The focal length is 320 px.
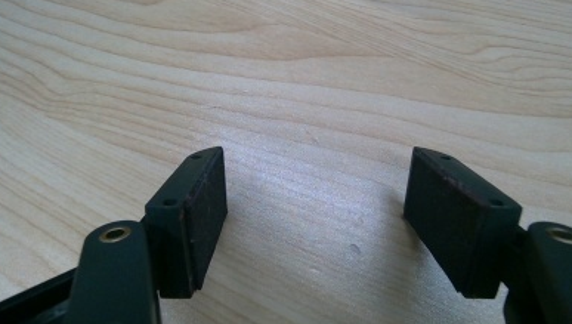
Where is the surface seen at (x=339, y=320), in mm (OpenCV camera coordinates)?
(15, 45, 90)

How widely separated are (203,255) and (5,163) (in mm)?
95

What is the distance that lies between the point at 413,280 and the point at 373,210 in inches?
0.94

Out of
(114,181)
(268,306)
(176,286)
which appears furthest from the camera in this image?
(114,181)

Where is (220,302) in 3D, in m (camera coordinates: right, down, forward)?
(-0.019, 0.041, 0.093)

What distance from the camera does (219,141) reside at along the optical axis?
0.394 ft

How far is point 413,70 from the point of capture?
0.445ft

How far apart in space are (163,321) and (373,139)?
0.090m

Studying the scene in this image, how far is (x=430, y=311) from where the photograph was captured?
0.298 ft

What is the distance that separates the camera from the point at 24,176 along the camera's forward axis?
0.374 ft

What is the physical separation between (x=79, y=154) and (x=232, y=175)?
5.8 cm

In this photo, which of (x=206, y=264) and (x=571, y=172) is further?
(x=571, y=172)

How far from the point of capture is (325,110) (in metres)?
0.126

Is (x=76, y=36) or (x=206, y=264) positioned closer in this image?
(x=206, y=264)

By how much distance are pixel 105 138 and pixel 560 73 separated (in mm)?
188

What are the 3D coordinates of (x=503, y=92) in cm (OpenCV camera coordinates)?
(8.9, -2.8, 12.9)

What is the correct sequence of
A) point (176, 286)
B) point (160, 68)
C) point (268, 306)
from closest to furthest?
point (176, 286) < point (268, 306) < point (160, 68)

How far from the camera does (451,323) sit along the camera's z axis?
0.293 ft

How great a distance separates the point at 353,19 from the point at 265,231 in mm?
110

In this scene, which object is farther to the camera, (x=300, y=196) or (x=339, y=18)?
(x=339, y=18)

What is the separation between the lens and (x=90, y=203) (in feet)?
0.356

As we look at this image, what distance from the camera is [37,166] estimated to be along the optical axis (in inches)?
4.56

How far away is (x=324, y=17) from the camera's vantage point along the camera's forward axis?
15.3cm
